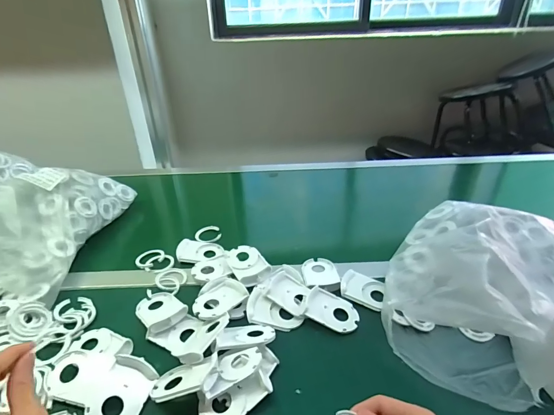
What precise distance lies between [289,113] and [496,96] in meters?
1.199

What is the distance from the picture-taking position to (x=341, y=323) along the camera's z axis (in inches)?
18.77

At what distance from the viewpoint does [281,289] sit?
1.710 ft

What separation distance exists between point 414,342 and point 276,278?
21.3 cm

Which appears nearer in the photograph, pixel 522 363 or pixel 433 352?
pixel 522 363

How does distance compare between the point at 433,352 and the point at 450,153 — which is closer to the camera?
the point at 433,352

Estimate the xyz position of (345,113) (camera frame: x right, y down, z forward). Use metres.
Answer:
(0.459, -0.633, 2.242)

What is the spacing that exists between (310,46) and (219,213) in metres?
1.239

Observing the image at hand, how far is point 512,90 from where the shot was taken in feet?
5.047

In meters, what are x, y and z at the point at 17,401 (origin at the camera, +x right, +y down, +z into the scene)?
(-0.203, 0.152, 0.261)

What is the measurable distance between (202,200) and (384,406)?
2.118m

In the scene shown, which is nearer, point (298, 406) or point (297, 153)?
point (298, 406)

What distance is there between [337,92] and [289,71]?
33.9cm

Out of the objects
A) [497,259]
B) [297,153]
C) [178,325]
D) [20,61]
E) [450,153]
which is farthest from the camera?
[297,153]

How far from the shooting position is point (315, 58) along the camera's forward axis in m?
2.103

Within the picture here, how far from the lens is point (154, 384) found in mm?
410

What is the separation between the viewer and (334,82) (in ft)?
7.066

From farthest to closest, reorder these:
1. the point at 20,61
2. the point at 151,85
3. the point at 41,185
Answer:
the point at 20,61 > the point at 151,85 > the point at 41,185

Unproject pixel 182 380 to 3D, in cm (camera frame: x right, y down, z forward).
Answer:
(-11.4, 20.9, 40.3)

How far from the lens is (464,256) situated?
43.1 cm

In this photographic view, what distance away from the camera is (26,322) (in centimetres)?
49.5

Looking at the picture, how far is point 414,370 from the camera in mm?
415

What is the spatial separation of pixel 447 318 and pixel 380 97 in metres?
1.902
